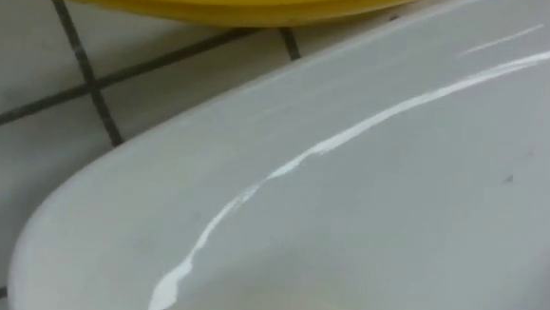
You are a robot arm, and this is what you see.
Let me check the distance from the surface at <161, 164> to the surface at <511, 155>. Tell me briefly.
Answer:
roughly 0.085 m
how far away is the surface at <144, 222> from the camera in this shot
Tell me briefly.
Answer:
Somewhere near 0.205 m.
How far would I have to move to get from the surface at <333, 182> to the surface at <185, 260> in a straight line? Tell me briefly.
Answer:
Best guess: 0.041 m.
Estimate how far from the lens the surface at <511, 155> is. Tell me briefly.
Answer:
About 0.208 m from the camera.
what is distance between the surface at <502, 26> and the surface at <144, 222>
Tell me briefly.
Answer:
They're about 0.095 m apart.
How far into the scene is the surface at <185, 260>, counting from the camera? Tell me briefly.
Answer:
0.210 m.
